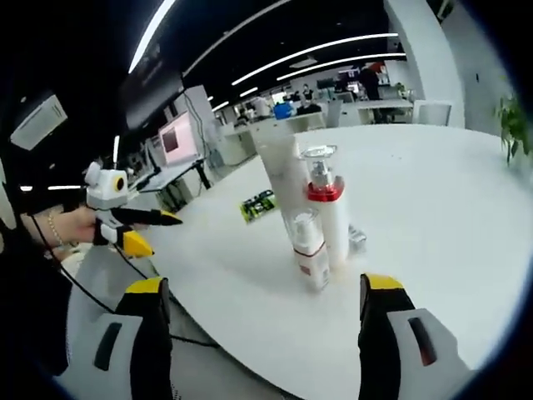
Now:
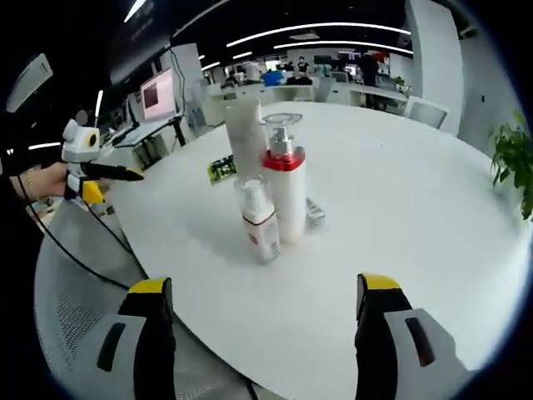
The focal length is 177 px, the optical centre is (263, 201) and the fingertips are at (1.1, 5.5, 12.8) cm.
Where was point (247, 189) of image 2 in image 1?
[299, 223]
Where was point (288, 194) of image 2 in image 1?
[333, 223]
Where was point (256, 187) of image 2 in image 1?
[307, 220]
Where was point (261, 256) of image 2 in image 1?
[314, 285]
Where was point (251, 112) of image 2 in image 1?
[288, 149]
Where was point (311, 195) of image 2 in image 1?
[351, 220]
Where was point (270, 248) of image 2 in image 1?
[322, 277]
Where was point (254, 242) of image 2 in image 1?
[306, 273]
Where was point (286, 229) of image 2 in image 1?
[333, 256]
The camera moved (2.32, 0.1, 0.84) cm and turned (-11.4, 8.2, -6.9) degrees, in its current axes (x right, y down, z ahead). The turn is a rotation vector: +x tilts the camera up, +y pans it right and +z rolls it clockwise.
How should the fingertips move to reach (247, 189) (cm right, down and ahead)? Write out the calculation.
In image 1: (299, 223)
Lens distortion: small
Corrected for the turn = (299, 223) rotated by (11.4, -8.2, 6.9) degrees = (272, 190)
Shift in x = 272 - 247 = 25 px
Pixels from centre = 272 - 263 = 9 px
Depth = (focal length * move right - pixels from centre * move ahead) / shift = (177 * 2.32 - 9 * 0.84) / 25 = (410.64 - 7.56) / 25 = 403.08 / 25 = 16.1 cm
Right of the camera = (x - centre x) * depth / focal length = (247 - 263) * 16.1 / 177 = -1.5 cm
Down from the camera = (y - centre y) * depth / focal length = (189 - 201) * 16.1 / 177 = -1.1 cm
Offset = (right, down, depth) - fingertips = (-1.5, -1.1, 16.1) - (1.1, 5.5, 12.8) = (-2.6, -6.6, 3.3) cm
Between the fingers? no
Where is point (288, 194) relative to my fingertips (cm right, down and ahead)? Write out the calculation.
In image 1: (333, 223)
Lens distortion: too large to triangulate
Depth by eye: about 18.7 cm
Right of the camera = (x - centre x) * depth / focal length = (288 - 263) * 18.7 / 177 = 2.6 cm
Down from the camera = (y - centre y) * depth / focal length = (194 - 201) * 18.7 / 177 = -0.7 cm
Offset = (right, down, depth) - fingertips = (2.6, -0.7, 18.7) - (1.1, 5.5, 12.8) = (1.5, -6.2, 5.9) cm
Between the fingers? no
